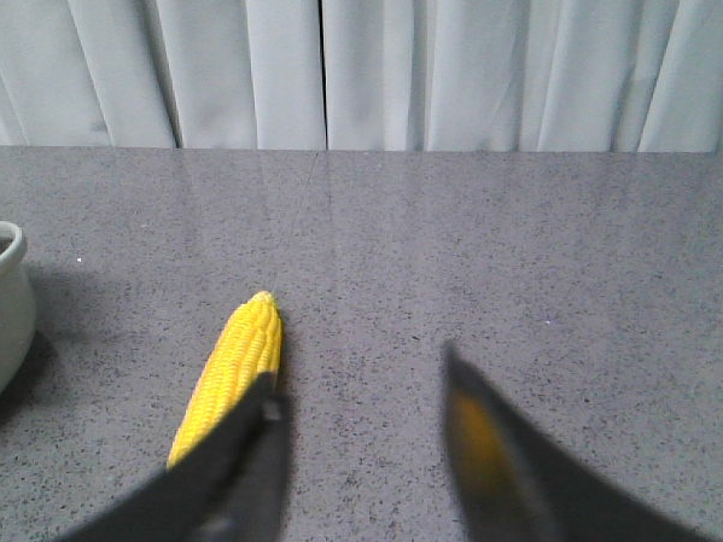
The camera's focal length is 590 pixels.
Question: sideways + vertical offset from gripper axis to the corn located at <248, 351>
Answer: The gripper should go 2.8in to the left and 5.0in down.

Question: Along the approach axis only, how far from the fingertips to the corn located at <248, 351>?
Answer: 9.4in or so.

